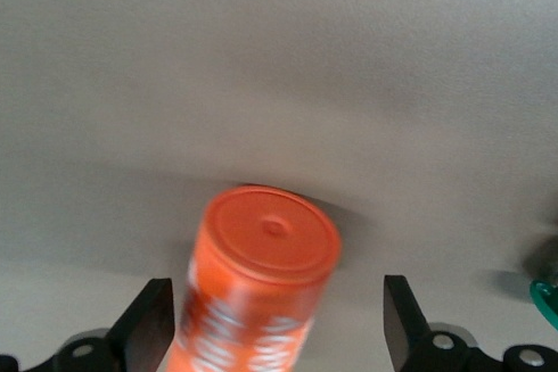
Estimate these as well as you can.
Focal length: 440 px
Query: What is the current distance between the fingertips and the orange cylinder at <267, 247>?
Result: 4.4 centimeters.
